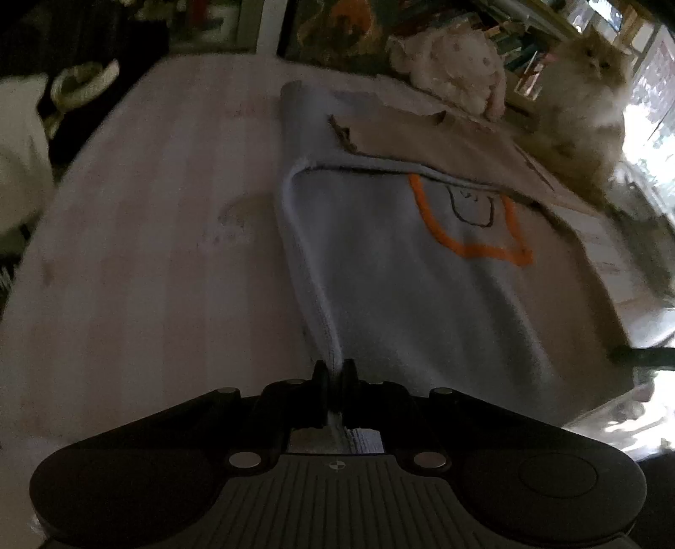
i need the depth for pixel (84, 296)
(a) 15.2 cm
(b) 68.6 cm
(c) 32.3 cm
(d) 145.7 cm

(a)

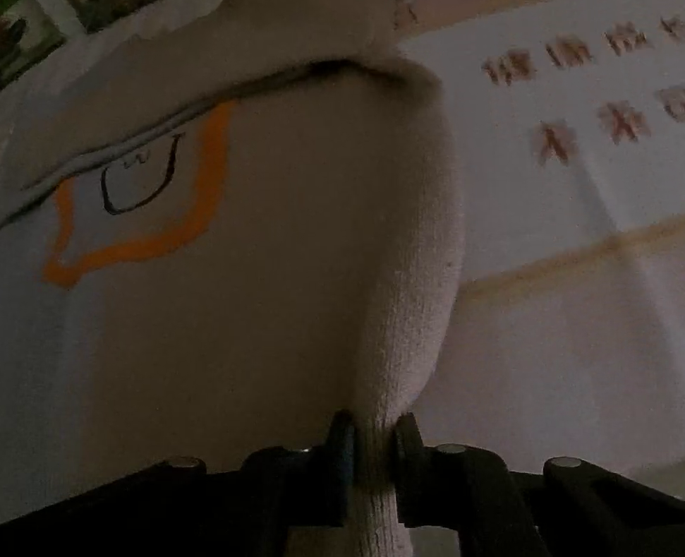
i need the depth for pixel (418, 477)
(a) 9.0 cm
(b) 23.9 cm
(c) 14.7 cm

(a)

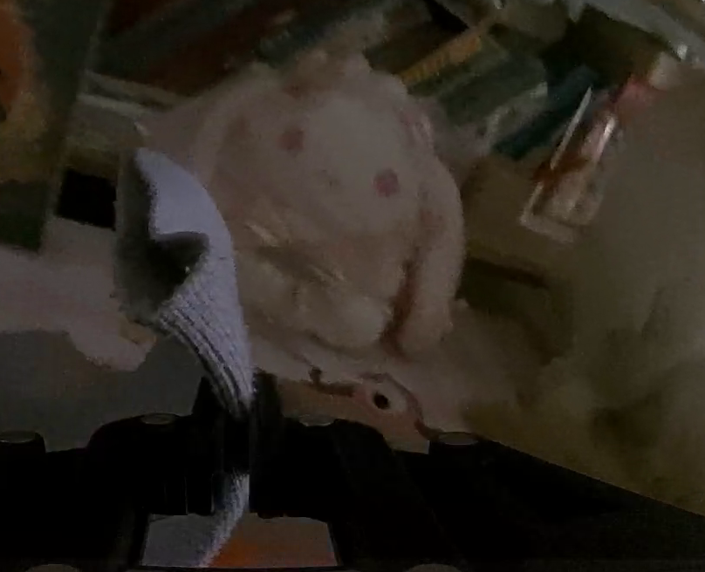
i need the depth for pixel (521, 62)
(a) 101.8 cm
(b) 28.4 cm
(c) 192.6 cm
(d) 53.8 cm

(d)

